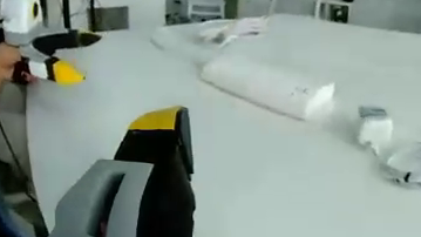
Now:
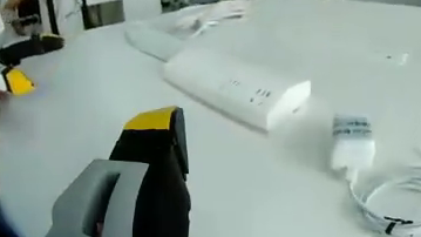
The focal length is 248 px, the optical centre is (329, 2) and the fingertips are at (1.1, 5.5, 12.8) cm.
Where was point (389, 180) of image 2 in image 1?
[403, 149]
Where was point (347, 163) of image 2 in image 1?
[371, 138]
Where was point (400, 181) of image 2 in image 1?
[411, 150]
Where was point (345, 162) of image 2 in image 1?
[369, 137]
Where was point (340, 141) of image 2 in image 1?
[366, 121]
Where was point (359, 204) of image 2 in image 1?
[383, 164]
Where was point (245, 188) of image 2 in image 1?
[293, 158]
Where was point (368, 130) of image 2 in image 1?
[388, 113]
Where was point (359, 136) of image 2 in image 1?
[381, 118]
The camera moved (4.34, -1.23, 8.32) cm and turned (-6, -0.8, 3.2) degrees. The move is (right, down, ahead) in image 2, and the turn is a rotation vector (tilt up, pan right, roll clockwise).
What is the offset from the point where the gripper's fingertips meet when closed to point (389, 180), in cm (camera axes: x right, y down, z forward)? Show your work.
Same point in image 1: (403, 149)
Lens distortion: too large to triangulate
Depth by eye: about 16.8 cm
Right of the camera: about 5.2 cm
Down from the camera: about 15.2 cm
Offset = (right, down, depth) - fingertips = (5.2, 15.2, 16.8) - (1.1, 5.5, 12.8) = (4.1, 9.7, 4.0) cm
Between the fingers? no
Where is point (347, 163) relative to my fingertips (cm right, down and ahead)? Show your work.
Same point in image 1: (371, 138)
Lens distortion: too large to triangulate
Depth by eye: about 17.0 cm
Right of the camera: about 1.5 cm
Down from the camera: about 13.1 cm
Offset = (right, down, depth) - fingertips = (1.5, 13.1, 17.0) - (1.1, 5.5, 12.8) = (0.4, 7.6, 4.2) cm
Between the fingers? no
